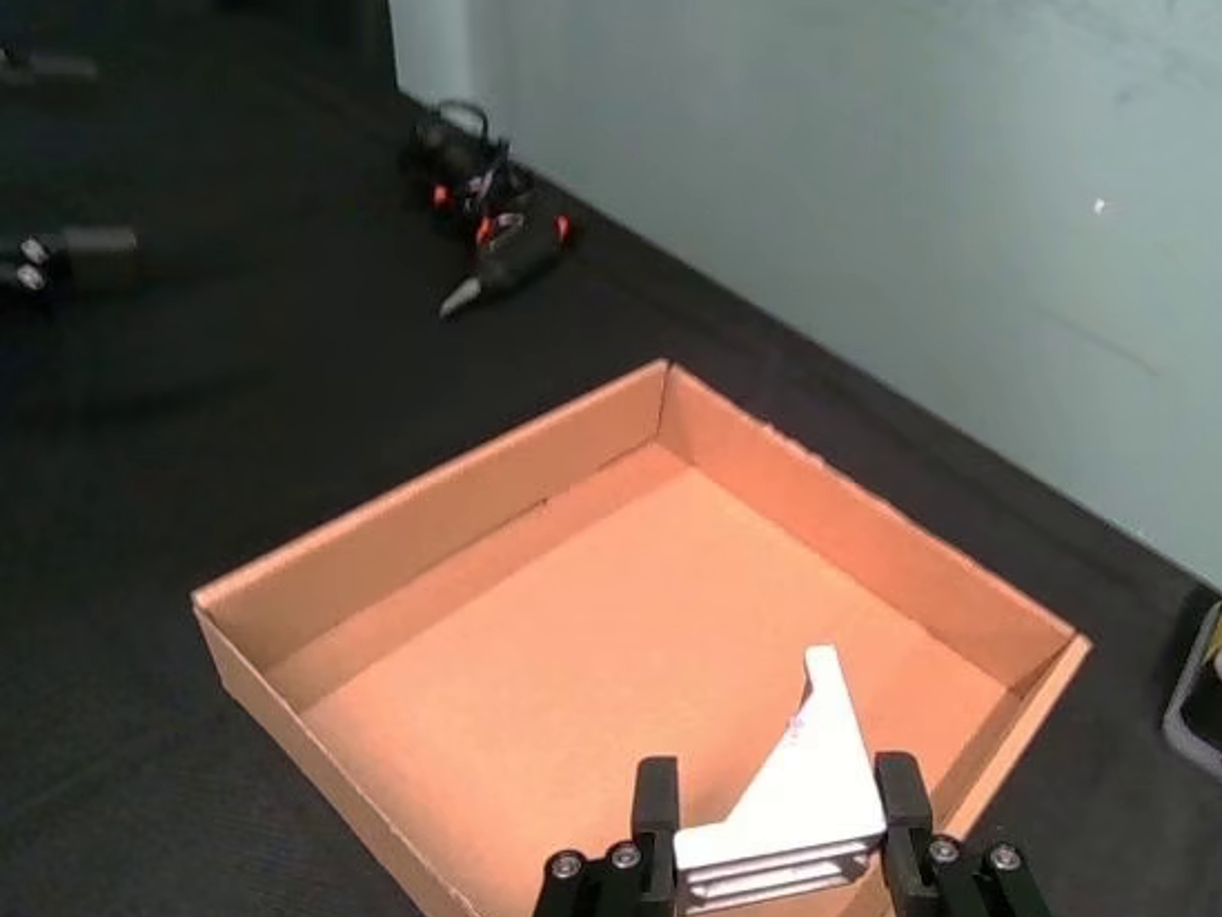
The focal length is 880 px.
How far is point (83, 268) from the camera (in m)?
0.268
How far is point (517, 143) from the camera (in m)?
1.010
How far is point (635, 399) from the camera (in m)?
0.364
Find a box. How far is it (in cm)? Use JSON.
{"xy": [602, 593], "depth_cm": 32.3}
